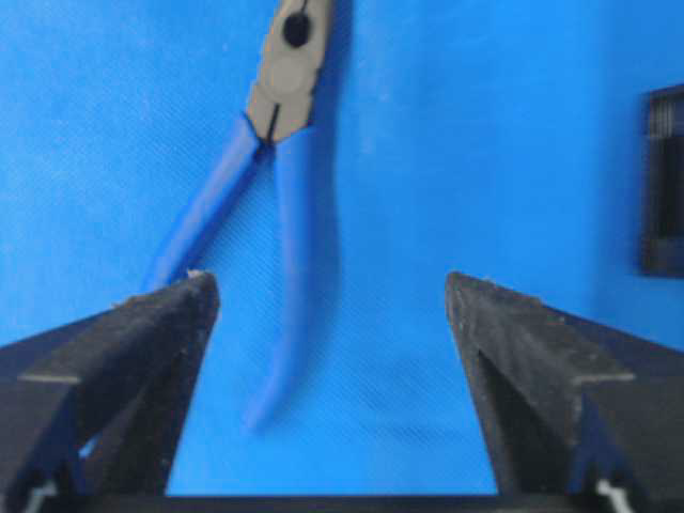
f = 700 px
Do you think the surface at <470, 199> or the surface at <506, 291> is closer to the camera?
Answer: the surface at <506, 291>
Need depth of the surface at <52, 462> from the camera.
Answer: 0.084 meters
Depth order question: does the surface at <198, 472> come after the surface at <577, 389> going away from the camera? Yes or no?
Answer: yes
Range to the surface at <637, 180>?
Answer: 0.192 meters
